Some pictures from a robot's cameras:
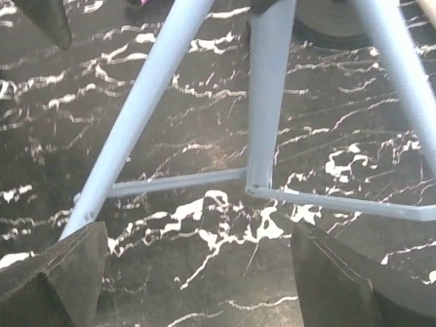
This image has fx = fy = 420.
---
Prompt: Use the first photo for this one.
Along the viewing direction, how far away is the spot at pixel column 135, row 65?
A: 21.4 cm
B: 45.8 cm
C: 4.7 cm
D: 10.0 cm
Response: B

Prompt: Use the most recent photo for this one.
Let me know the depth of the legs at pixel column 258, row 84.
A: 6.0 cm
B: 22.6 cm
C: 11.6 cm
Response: B

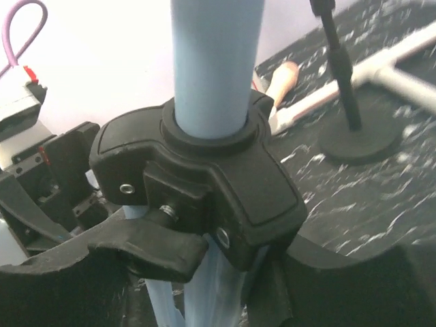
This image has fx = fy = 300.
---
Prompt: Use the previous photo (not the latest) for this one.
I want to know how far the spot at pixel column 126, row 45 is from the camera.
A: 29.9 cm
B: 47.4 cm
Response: B

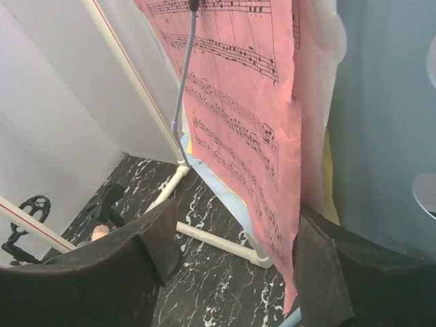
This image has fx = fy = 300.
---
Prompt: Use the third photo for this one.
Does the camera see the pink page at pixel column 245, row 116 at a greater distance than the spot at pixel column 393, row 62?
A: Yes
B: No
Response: A

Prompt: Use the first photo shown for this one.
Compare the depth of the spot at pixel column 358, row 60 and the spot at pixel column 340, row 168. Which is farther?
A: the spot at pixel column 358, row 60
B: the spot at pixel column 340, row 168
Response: A

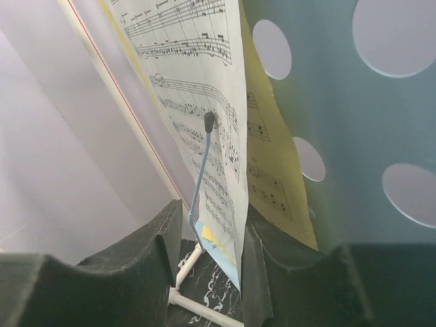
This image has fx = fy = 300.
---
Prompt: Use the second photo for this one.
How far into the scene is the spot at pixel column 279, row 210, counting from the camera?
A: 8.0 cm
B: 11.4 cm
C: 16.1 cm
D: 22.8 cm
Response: A

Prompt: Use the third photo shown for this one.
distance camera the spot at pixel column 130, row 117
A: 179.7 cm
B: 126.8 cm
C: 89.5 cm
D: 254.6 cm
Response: C

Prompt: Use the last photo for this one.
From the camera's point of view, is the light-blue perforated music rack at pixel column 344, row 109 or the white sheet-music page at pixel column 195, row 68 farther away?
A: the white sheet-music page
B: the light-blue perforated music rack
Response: A

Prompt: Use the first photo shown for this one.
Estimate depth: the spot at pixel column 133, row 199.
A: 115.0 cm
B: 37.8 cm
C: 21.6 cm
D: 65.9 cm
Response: B

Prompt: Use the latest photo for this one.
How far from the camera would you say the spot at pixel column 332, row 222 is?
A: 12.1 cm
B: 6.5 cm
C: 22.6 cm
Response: A

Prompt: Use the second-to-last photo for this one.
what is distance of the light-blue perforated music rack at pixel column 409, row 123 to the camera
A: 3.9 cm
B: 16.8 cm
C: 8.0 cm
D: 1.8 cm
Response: C

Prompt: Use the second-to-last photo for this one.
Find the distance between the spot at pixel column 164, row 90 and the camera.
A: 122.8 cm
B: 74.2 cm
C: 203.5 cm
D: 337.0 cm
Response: B

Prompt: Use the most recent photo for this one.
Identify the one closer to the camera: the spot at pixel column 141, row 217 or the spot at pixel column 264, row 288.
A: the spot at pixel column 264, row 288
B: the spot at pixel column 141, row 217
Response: A

